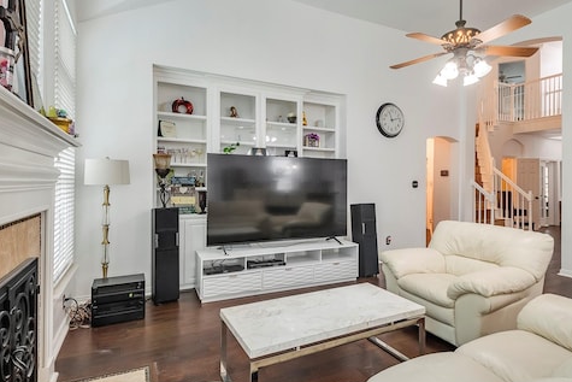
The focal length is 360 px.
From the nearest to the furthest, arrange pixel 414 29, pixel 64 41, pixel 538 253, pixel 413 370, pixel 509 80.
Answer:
1. pixel 413 370
2. pixel 538 253
3. pixel 64 41
4. pixel 414 29
5. pixel 509 80

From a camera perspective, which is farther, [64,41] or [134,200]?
[134,200]

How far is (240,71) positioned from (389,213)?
2911mm

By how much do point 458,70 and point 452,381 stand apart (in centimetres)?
223

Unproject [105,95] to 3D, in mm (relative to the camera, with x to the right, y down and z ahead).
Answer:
(-1835, -981, 3877)

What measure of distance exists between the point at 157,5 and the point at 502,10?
4418 mm

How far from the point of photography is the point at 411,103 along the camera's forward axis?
17.7 feet

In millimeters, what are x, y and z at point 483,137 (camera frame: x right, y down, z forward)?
(4455, -1193, 7620)

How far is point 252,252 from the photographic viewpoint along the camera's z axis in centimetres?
408

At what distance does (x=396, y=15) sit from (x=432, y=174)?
3195mm

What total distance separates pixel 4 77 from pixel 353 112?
426 cm

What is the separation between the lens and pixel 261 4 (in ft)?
14.7

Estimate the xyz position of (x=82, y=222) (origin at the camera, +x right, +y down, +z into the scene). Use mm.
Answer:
(-2022, 314, 3816)

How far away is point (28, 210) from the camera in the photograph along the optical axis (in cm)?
182

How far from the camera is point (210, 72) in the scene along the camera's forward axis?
14.0 feet

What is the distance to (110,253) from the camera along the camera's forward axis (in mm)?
3921

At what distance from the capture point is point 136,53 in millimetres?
3974

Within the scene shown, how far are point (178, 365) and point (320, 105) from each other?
12.7 feet

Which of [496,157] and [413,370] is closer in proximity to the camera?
[413,370]

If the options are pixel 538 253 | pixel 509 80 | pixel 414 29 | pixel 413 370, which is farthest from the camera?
pixel 509 80

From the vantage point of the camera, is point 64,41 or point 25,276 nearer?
point 25,276

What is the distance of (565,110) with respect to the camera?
4.65 m

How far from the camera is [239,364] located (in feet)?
8.35
